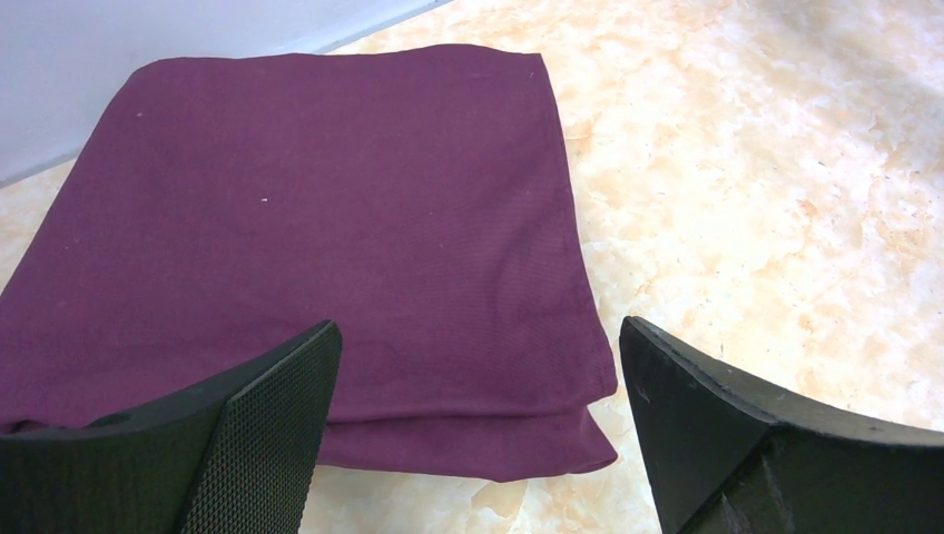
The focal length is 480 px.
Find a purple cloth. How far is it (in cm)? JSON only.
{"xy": [300, 189], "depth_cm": 35.3}
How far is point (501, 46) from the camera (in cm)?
51.9
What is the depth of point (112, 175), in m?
0.342
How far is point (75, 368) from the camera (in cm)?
26.9
